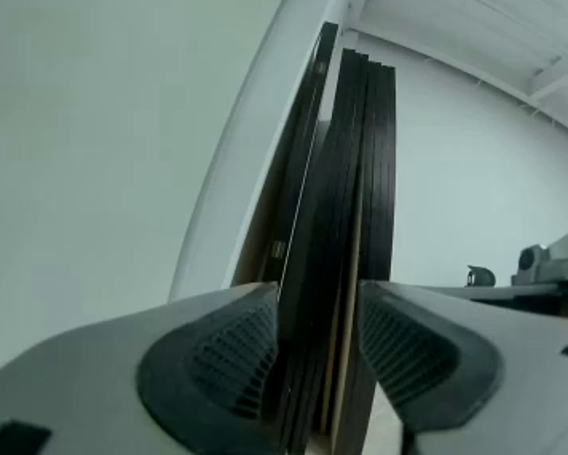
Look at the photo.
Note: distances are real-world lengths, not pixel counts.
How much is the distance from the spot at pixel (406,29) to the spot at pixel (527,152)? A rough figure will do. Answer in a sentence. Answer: A straight line from the spot at pixel (406,29) to the spot at pixel (527,152) would be 6 feet long.
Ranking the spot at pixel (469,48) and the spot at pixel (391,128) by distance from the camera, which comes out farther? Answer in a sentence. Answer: Between the spot at pixel (469,48) and the spot at pixel (391,128), the greater distance from the camera belongs to the spot at pixel (469,48).
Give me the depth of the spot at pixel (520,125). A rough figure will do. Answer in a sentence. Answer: From the lens, the spot at pixel (520,125) is about 5 feet away.
